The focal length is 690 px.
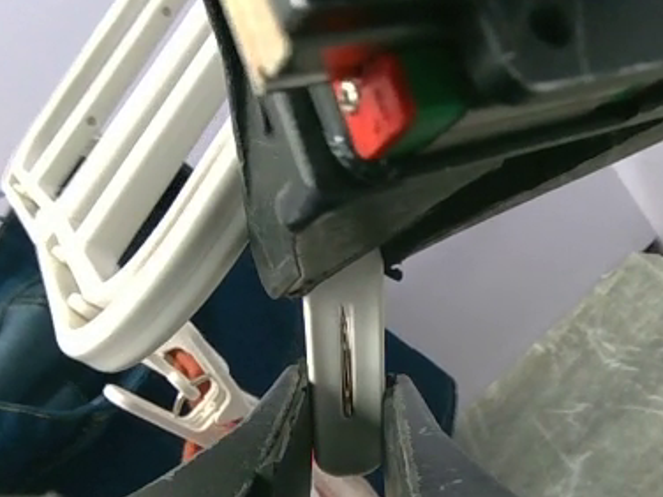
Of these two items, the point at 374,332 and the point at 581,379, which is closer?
the point at 374,332

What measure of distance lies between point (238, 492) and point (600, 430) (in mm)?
590

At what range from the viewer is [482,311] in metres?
0.771

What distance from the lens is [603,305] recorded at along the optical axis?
0.750 metres

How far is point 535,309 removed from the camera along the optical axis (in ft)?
2.576

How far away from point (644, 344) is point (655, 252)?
0.682ft

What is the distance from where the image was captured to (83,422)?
0.347 m

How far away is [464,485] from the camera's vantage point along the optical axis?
3.24 inches

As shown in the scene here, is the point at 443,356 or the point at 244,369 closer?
the point at 244,369

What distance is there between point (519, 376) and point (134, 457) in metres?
0.480

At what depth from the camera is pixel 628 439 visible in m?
0.565

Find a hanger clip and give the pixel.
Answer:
[346,379]

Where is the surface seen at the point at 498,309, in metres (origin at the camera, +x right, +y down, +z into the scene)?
(0.190, 0.069, 0.775)

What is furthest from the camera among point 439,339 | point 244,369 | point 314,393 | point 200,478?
point 439,339

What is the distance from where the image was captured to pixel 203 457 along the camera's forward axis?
0.094m

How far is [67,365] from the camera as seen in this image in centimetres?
40.8

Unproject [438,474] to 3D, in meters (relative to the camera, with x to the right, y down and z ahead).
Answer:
(0.014, 0.029, 0.086)

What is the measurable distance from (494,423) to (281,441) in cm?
65.7
